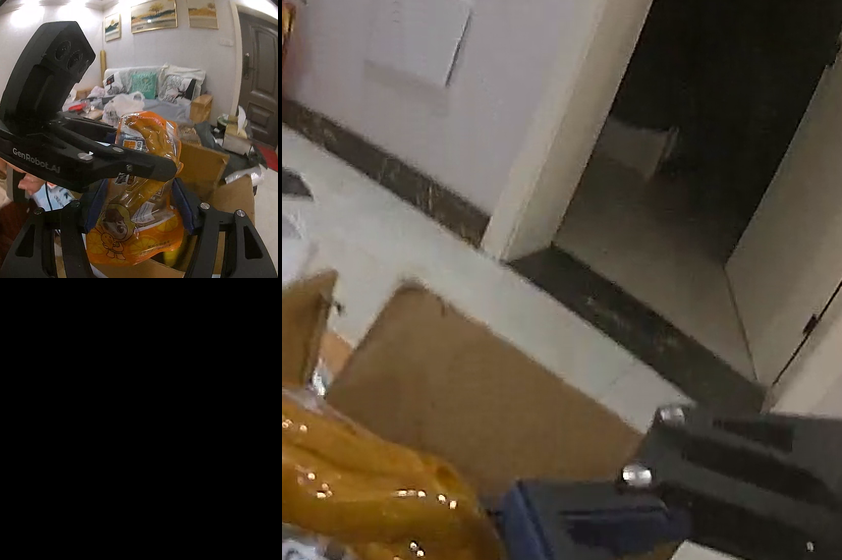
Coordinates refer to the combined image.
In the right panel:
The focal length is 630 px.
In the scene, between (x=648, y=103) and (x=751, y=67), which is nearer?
(x=751, y=67)

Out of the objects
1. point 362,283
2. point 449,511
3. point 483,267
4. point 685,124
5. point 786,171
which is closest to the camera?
point 449,511

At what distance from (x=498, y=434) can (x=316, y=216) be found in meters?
1.483

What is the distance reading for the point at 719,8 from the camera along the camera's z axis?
2415mm

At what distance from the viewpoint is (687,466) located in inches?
5.81

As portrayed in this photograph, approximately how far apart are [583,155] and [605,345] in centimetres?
56.4

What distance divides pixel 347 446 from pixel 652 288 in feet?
6.097

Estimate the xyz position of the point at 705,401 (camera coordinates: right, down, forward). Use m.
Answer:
(0.374, 0.295, 1.538)

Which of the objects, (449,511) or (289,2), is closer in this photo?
(449,511)

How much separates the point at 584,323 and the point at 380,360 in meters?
1.403

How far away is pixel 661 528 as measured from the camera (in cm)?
12.7

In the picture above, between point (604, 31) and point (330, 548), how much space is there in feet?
5.126

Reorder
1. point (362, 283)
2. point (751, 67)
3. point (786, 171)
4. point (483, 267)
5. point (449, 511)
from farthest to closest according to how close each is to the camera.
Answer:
point (751, 67) > point (786, 171) > point (483, 267) > point (362, 283) > point (449, 511)

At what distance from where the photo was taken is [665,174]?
9.490 ft

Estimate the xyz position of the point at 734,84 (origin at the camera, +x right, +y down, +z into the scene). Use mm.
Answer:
(771, -823, 2523)

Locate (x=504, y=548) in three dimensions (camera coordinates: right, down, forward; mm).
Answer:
(-9, 50, 109)

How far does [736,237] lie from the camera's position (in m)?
2.762

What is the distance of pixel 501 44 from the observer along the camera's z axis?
1545 millimetres

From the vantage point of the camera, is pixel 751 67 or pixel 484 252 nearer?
pixel 484 252

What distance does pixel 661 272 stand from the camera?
6.814 feet

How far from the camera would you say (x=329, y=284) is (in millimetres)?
201

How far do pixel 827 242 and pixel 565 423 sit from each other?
167.1cm

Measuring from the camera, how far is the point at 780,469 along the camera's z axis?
6.00 inches
